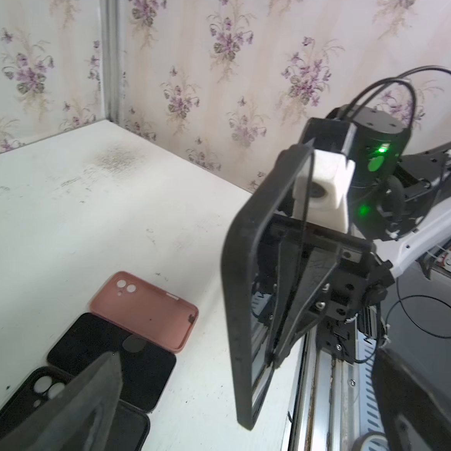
**Question:** Before grasping the pink case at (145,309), does the gripper need to go left?
**Answer:** yes

**Question:** Forward gap along the tool axis between gripper tips and the pink case in cm? Number only.
**Answer:** 24.0

